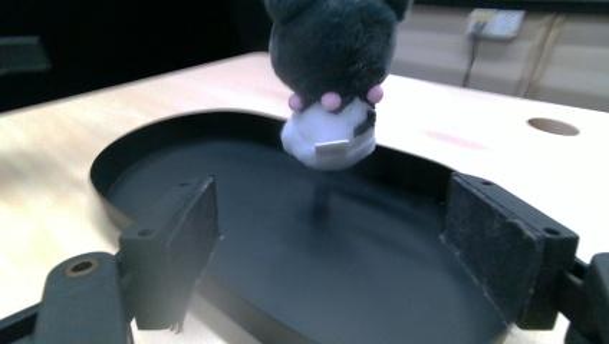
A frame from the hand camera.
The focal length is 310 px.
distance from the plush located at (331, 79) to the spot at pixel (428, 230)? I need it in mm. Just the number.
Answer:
114
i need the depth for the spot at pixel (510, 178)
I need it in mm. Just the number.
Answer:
258
